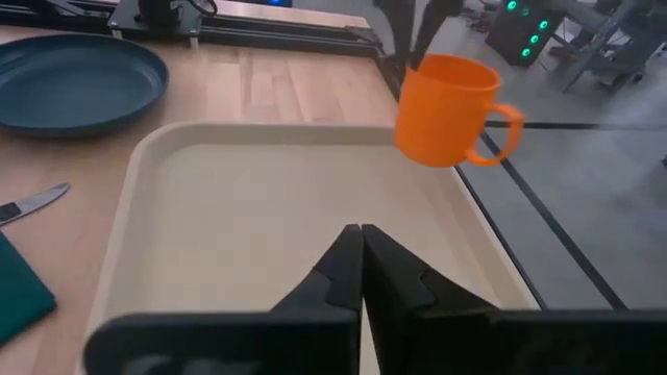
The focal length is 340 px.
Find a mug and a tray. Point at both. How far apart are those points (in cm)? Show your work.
Mug: at (448, 90), depth ~ 29.1 cm
Tray: at (244, 194), depth ~ 34.8 cm
Gap across the image ~ 21.0 cm
Depth gap = 34.8 - 29.1 = 5.7 cm
Total distance = sqrt(gap across the image**2 + depth gap**2) = sqrt(21.0**2 + 5.7**2) = 21.8 cm
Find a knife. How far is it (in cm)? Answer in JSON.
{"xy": [24, 206], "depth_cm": 29.2}
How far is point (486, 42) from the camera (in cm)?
318.9
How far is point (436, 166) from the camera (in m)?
0.340
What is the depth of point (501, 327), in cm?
3.7
